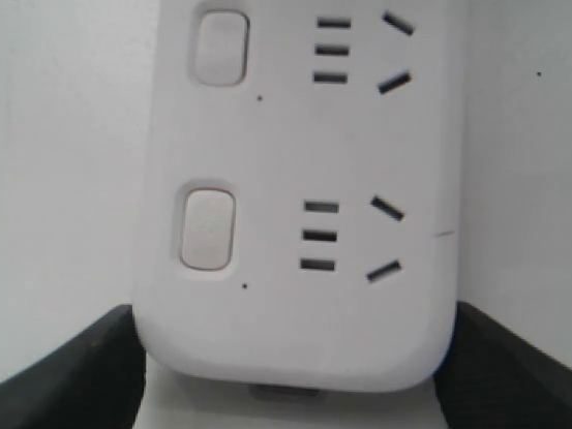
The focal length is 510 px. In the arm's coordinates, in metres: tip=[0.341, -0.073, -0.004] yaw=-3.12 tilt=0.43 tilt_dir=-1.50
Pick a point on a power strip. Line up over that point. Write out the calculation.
Power strip: pixel (290, 311)
Spot straight below the gripper: (294, 360)
Error right in the image: about -0.001 m
Error up in the image: about 0.013 m
Image right, in the arm's axes = (cos(yaw), sin(yaw)) = (cos(-3.12), sin(-3.12)) = (-1.000, -0.022)
Image up, in the arm's axes = (-sin(yaw), cos(yaw)) = (0.022, -1.000)
Move = error right * image right + error up * image up = -0.001 * (-1.000, -0.022) + 0.013 * (0.022, -1.000) = (0.001, -0.013) m
Target = tip + move = (0.341, -0.073) + (0.001, -0.013) = (0.342, -0.086) m
Distance to move = sqrt(0.001^2 + (-0.013)^2) = 0.013 m
Lined up before the move (within 0.02 m)? 0.013 < 0.02, so yes
